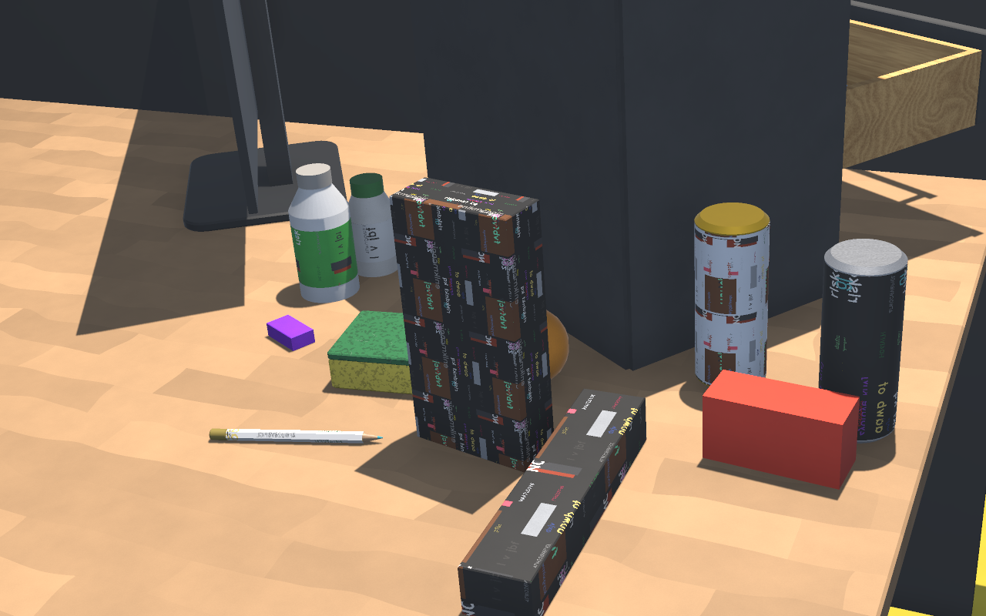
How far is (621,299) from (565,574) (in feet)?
0.869

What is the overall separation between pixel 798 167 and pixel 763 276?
0.450ft

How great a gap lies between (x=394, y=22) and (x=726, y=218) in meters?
0.764

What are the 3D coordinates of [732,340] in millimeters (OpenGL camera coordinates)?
(174, -24, -940)

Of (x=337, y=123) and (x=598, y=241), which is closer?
(x=598, y=241)

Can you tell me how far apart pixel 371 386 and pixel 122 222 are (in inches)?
19.45

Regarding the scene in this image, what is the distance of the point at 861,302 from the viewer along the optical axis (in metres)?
0.839

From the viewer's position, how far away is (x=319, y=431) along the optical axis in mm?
942

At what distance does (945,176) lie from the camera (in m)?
1.366

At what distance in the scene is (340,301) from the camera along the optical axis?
3.784 ft

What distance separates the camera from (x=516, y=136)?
1.046m

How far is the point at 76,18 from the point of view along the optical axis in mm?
1779

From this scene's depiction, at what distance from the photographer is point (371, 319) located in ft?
3.426

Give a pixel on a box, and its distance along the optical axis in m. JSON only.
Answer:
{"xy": [474, 319], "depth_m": 0.856}

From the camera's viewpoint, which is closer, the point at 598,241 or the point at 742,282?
the point at 742,282

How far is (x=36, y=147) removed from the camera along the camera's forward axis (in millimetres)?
1615

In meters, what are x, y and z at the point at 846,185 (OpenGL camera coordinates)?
(0.358, 0.124, -1.309)

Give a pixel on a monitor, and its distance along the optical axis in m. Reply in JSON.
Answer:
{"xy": [248, 96], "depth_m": 1.242}

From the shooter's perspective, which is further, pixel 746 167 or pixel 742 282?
pixel 746 167
